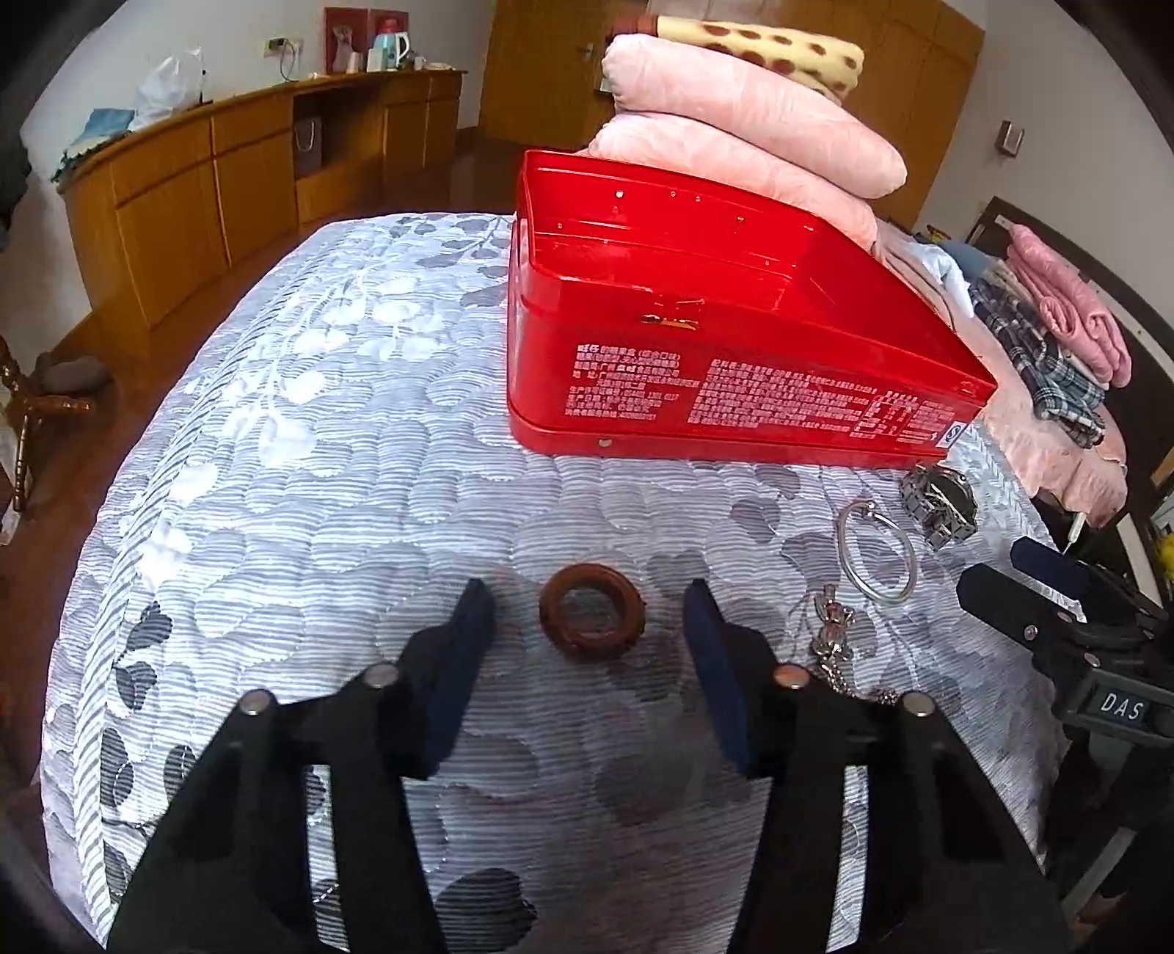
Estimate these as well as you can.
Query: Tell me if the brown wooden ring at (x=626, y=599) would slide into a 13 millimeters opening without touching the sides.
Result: no
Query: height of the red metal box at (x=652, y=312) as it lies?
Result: 70 millimeters
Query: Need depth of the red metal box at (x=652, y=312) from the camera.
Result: 121 millimeters
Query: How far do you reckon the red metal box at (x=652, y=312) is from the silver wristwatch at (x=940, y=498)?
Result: 175 millimeters
